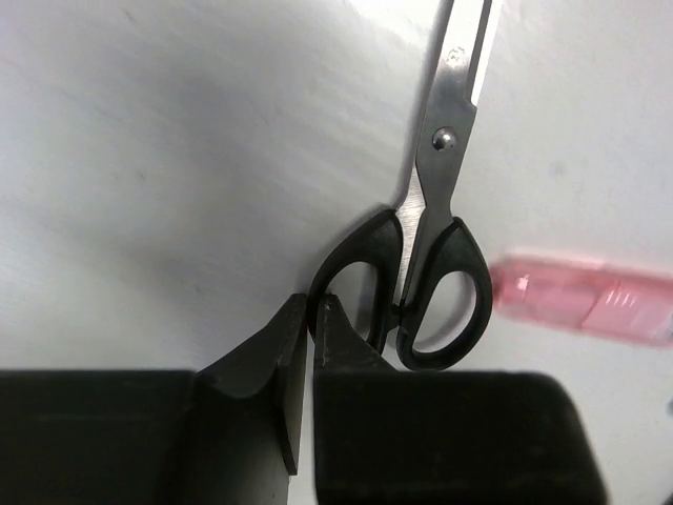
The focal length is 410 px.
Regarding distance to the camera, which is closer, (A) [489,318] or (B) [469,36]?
(B) [469,36]

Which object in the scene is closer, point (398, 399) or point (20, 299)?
point (398, 399)

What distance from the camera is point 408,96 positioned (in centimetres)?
11.5

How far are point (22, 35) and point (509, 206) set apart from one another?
0.475 ft

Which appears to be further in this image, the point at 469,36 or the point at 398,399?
the point at 469,36

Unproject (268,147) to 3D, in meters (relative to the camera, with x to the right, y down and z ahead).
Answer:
(-0.017, -0.032, 0.120)

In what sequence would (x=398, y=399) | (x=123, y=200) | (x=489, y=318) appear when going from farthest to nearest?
1. (x=489, y=318)
2. (x=123, y=200)
3. (x=398, y=399)

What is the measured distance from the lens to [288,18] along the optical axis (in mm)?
103

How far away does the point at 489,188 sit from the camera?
13.2cm

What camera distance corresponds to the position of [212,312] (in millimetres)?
150

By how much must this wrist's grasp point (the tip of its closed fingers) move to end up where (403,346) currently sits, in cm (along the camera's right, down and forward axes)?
(3.2, 1.6, 0.0)

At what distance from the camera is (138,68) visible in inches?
4.22

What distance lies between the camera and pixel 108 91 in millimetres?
109

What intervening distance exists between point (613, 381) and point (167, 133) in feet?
0.687

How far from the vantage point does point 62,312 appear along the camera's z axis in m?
0.146

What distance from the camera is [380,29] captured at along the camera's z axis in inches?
4.17

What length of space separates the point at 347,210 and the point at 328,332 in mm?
45

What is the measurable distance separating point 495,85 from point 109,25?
103 mm

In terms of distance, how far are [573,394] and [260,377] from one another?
17.4 cm

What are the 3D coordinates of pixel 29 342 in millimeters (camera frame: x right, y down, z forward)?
(-111, 32, 152)

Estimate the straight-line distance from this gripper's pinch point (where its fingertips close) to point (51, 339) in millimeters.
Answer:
99

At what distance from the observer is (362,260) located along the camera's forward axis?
13.0cm

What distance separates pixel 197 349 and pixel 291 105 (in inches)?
3.87

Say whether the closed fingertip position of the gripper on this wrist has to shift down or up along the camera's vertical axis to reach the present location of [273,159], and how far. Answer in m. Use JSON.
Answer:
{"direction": "up", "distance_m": 0.045}

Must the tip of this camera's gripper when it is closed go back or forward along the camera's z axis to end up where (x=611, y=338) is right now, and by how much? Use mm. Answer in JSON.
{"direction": "forward", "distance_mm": 21}

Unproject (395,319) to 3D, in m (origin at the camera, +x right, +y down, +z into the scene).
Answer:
(0.023, 0.022, 0.144)

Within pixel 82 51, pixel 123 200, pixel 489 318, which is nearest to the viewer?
pixel 82 51
